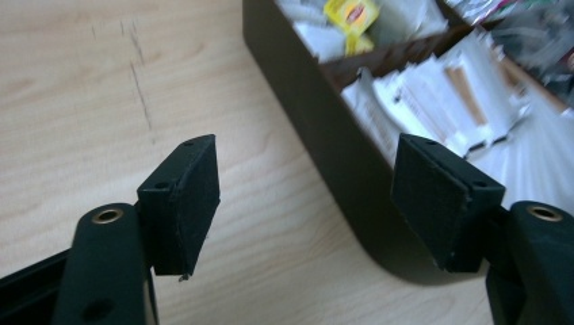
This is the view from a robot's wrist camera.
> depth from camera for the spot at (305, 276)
152 millimeters.
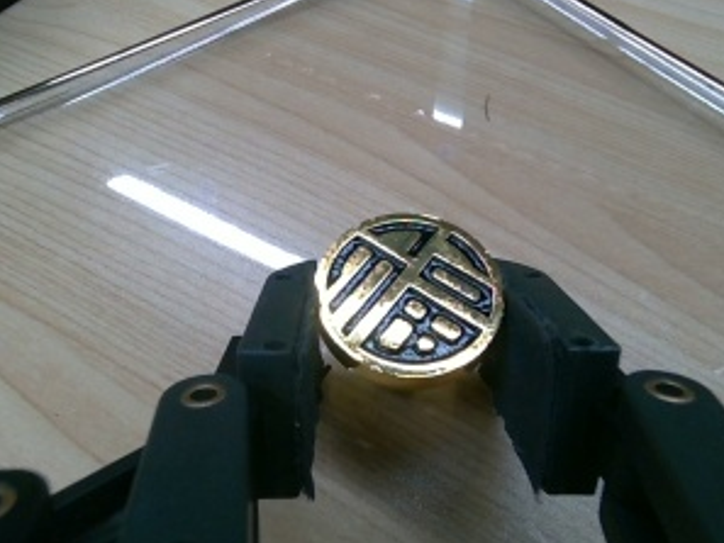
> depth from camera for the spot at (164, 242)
131 millimeters.
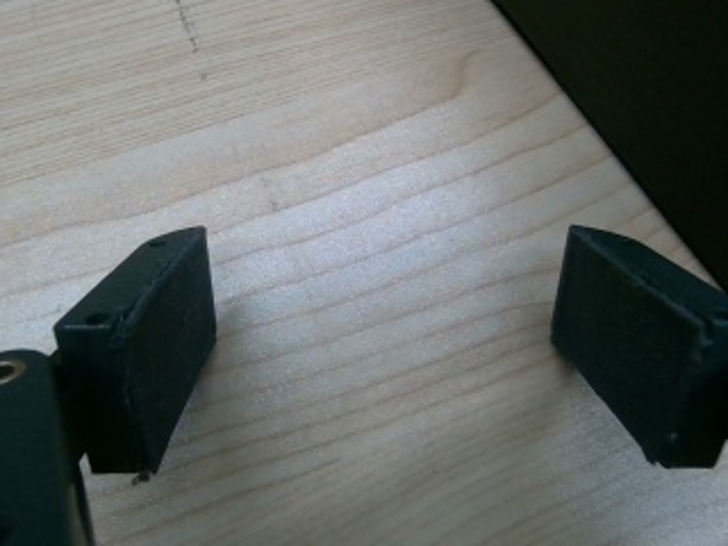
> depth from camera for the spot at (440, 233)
114 millimeters.
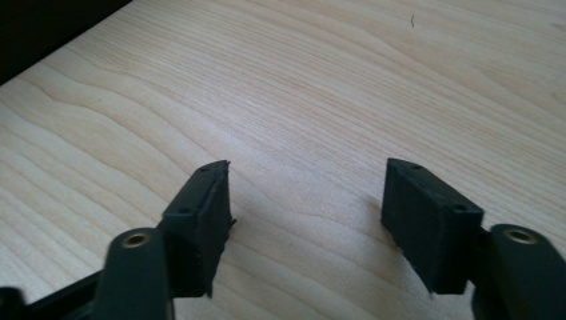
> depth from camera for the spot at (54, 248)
106 millimeters.
